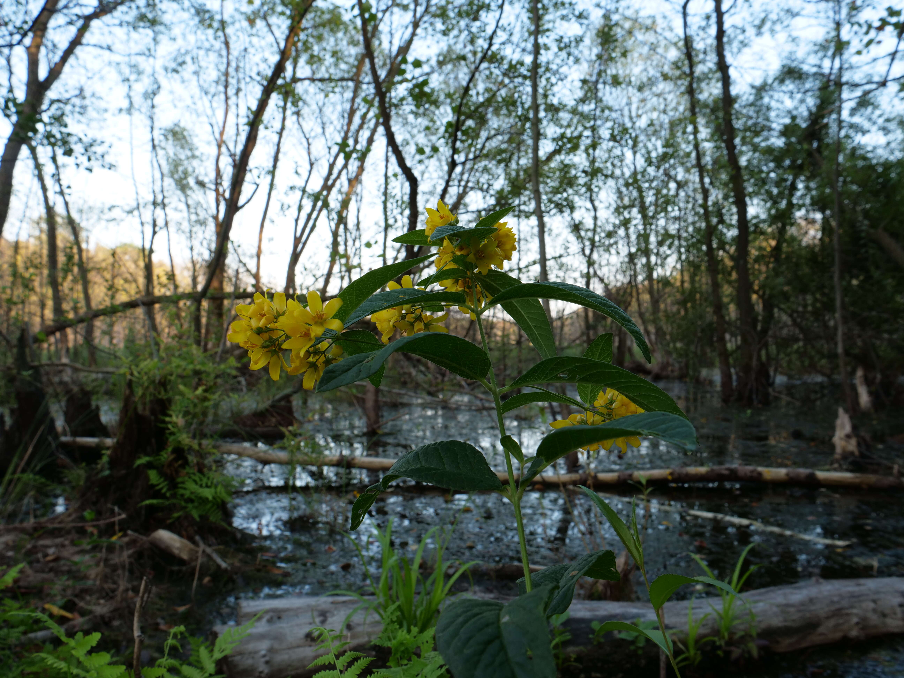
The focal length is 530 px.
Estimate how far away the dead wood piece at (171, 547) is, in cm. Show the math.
Endpoints: (152, 532), (197, 557)
Physical size ≈ 27.2 cm
Size in the image = √((197 - 152)² + (557 - 532)²) = 51 px
Depth = focal length · physical size / size in the image = 530 · 27.2 / 51 = 282.7 cm
